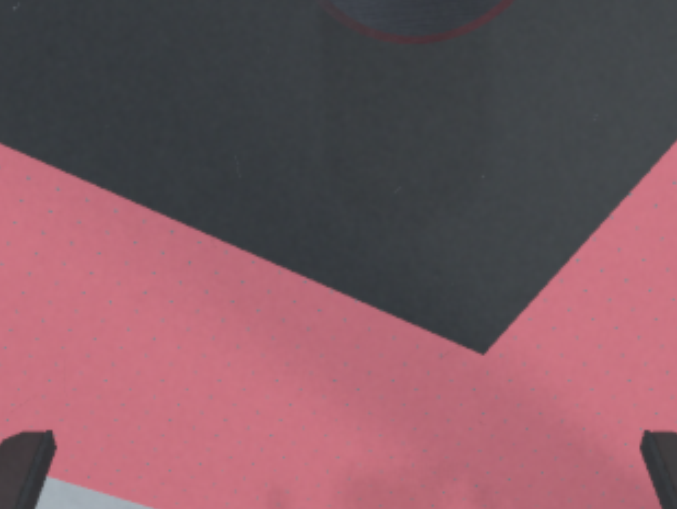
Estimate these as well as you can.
Tell me the distance from the camera to the point at x=393, y=448.
About 49.6 centimeters.
Estimate the camera's range to the point at x=136, y=9.
Approximately 33.5 centimeters.
What's the as-the-crow-flies distance from the point at x=351, y=371 to the point at x=136, y=9?
Just about 22.3 centimeters.
So how far away from us is the point at x=156, y=202 in this picture?
The camera is 39.3 centimeters from the point at x=156, y=202.
